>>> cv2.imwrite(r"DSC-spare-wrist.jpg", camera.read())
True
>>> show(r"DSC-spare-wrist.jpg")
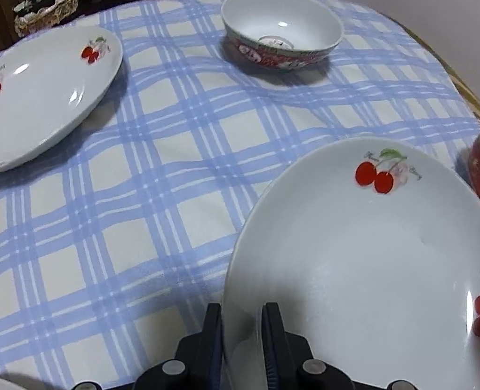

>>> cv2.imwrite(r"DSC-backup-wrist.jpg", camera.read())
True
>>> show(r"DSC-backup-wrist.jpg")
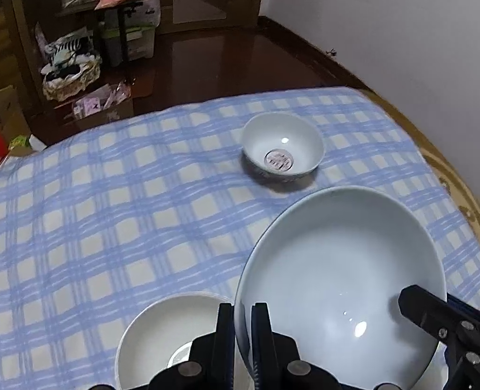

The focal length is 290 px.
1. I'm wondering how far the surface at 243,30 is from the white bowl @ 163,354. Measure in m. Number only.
2.208
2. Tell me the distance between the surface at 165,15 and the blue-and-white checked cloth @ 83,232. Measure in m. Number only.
1.826
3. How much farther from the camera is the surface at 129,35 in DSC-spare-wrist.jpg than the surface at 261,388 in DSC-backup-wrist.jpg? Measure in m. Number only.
0.196
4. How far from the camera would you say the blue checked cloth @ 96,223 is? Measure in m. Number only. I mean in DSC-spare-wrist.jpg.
0.167
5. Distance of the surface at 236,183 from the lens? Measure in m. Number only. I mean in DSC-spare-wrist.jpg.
0.188
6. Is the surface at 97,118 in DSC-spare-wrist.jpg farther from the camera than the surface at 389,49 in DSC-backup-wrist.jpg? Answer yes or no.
no
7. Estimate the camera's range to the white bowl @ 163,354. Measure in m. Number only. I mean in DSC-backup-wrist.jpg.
0.227
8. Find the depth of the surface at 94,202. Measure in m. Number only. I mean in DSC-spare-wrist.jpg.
0.172
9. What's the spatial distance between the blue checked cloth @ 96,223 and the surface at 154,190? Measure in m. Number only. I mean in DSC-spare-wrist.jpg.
0.043
